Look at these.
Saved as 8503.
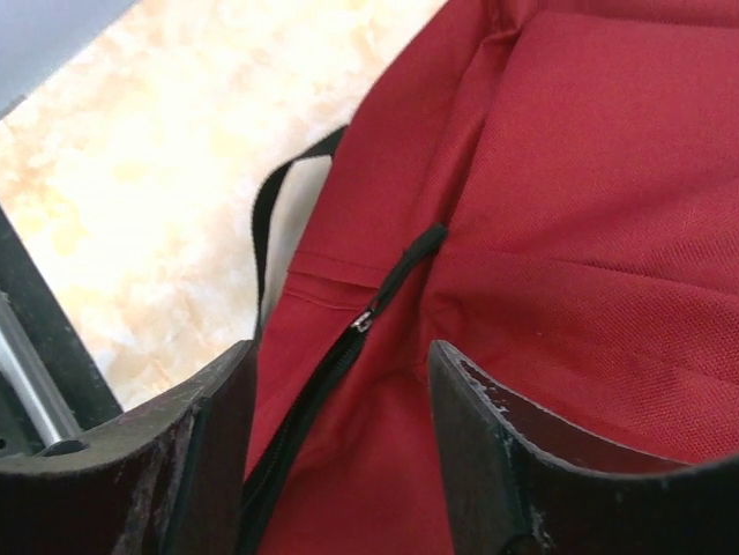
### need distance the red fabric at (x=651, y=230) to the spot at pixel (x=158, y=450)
approximately 15.6 centimetres

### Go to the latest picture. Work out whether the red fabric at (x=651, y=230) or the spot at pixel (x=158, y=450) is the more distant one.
the red fabric at (x=651, y=230)

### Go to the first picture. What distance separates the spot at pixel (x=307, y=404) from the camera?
approximately 20.0 centimetres

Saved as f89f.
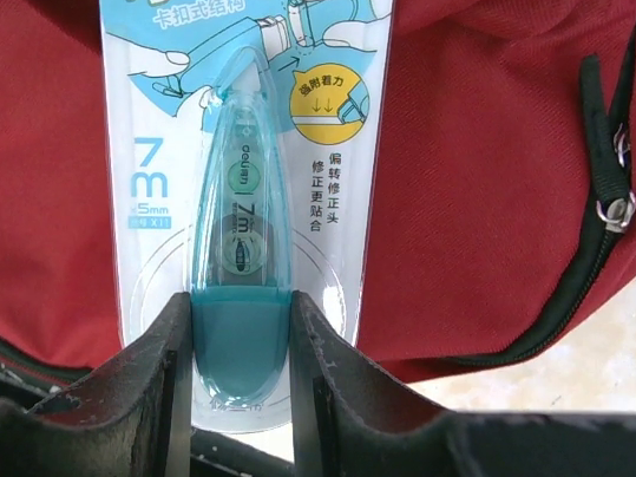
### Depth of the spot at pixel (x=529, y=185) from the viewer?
approximately 17.2 centimetres

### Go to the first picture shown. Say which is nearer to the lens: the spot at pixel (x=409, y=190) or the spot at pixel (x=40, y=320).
the spot at pixel (x=409, y=190)

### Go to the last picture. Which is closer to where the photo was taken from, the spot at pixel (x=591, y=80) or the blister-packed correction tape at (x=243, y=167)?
the blister-packed correction tape at (x=243, y=167)

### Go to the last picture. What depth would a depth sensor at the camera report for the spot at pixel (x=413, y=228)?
approximately 18.2 centimetres

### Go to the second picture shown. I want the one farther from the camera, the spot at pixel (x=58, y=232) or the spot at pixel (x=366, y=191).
the spot at pixel (x=58, y=232)

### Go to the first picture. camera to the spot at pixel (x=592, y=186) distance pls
approximately 17.6 centimetres

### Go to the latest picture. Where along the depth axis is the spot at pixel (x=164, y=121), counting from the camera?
approximately 13.9 centimetres

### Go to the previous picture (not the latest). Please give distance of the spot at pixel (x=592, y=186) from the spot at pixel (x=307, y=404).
approximately 13.4 centimetres

